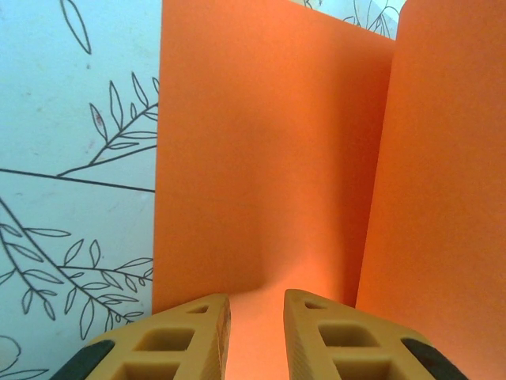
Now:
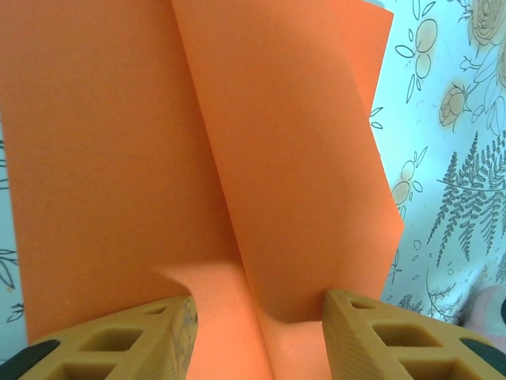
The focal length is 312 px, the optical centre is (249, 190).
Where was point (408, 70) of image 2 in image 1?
hidden
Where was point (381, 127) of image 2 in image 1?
hidden
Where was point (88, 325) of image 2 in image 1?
on the gripper
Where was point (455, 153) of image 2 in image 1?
hidden
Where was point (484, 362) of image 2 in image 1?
on the gripper
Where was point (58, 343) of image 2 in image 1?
on the gripper
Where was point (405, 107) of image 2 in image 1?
hidden
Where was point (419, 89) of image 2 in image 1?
hidden
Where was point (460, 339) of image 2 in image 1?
on the gripper
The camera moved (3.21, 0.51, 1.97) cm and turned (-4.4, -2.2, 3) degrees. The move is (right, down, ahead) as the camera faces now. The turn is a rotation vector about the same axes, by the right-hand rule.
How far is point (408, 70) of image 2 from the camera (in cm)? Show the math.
In image 1: hidden, so can't triangulate
Depth ≈ 11.2 cm
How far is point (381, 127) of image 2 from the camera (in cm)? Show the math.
In image 1: hidden, so can't triangulate
Depth ≈ 11.4 cm
